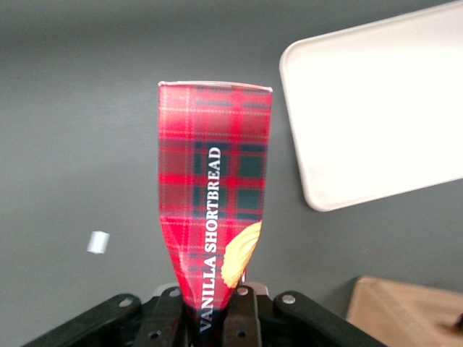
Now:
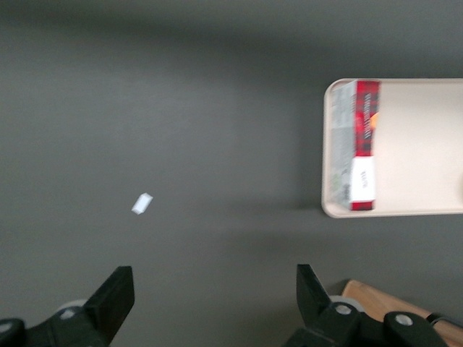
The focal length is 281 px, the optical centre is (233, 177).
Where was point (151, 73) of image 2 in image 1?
[66, 91]
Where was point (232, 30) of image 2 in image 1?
[147, 14]
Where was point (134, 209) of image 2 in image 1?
[89, 251]
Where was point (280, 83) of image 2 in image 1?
[222, 65]
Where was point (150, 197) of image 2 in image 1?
[106, 234]
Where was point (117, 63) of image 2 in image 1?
[23, 89]
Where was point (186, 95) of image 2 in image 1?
[113, 107]
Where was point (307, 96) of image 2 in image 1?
[260, 73]
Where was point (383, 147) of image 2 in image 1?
[367, 114]
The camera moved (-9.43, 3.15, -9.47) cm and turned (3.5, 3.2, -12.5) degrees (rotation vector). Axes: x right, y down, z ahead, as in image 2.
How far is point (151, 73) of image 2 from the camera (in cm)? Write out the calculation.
Match in image 1: (66, 91)
Lens distortion: small
With the camera's turn undone = (66, 91) rotated by (-3.5, -3.2, 12.5) degrees = (69, 71)
Shift in x = 69 − 151 = -82 px
Pixels from centre = 69 − 233 = -164 px
Depth = (focal length × move right − pixels from centre × move ahead) ÷ shift = (281 × (-9.43) − (-164) × (-9.47)) ÷ (-82) = (-2649.83 − 1553.08) ÷ (-82) = -4202.91 ÷ (-82) = 51.3 cm
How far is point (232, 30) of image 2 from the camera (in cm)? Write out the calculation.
Match in image 1: (147, 14)
Lens distortion: small
With the camera's turn undone = (147, 14) rotated by (-3.5, -3.2, 12.5) degrees = (168, 18)
Shift in x = 168 − 232 = -64 px
Pixels from centre = 168 − 233 = -65 px
Depth = (focal length × move right − pixels from centre × move ahead) ÷ shift = (281 × (-9.43) − (-65) × (-9.47)) ÷ (-64) = (-2649.83 − 615.55) ÷ (-64) = -3265.38 ÷ (-64) = 51.0 cm
